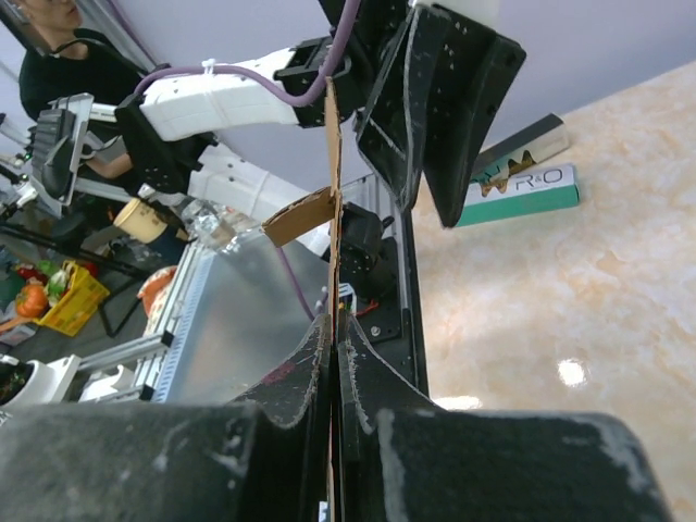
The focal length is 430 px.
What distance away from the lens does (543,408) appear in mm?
448

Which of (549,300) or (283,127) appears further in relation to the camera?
(283,127)

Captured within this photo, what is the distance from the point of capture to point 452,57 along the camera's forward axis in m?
0.27

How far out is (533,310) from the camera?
52.3cm

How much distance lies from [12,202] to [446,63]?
10.834 ft

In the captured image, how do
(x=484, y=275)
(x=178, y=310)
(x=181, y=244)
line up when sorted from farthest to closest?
(x=181, y=244) → (x=178, y=310) → (x=484, y=275)

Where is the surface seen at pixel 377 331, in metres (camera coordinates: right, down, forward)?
(0.043, 0.096, 0.614)

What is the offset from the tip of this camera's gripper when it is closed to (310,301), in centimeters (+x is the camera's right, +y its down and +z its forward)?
(-6.1, 4.4, 58.5)

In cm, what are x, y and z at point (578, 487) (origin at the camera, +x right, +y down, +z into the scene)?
(1.7, 1.6, 3.0)

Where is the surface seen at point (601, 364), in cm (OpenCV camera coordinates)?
(26.8, 10.6, 44.5)

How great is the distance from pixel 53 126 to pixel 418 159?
0.73 meters

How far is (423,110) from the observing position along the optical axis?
259 millimetres

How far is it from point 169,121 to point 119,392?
1.897 ft

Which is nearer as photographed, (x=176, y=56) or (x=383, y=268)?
(x=383, y=268)

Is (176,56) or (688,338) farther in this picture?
(176,56)

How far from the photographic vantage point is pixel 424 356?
1.840 feet

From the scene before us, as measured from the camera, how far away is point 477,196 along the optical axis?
2.089 ft

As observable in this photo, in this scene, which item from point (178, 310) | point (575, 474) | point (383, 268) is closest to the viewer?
point (575, 474)

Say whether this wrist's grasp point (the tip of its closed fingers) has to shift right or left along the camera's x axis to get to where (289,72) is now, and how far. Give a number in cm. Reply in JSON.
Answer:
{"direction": "left", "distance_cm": 4.8}

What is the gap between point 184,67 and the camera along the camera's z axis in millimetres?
445

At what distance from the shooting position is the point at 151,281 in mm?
2149

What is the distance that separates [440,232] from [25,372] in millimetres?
890

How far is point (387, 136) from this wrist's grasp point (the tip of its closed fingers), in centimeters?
18.3

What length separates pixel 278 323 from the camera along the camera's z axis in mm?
740

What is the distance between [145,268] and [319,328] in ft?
10.68

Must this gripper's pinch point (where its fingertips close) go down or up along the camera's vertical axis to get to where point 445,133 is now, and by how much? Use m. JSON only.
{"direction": "up", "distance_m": 0.111}

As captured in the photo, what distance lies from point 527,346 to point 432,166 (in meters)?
0.30
